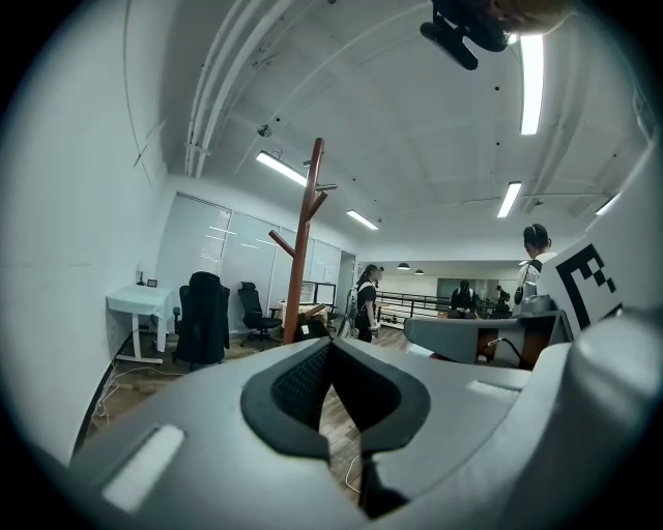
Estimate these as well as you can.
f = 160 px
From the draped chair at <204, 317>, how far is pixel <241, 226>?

1.90 m.

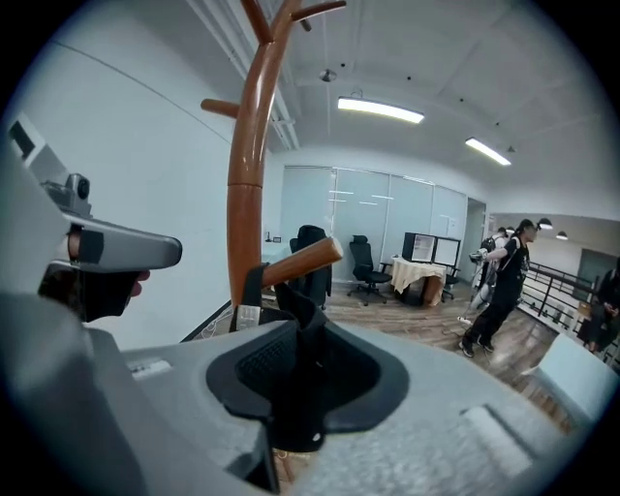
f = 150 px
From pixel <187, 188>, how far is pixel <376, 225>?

2.86 m.

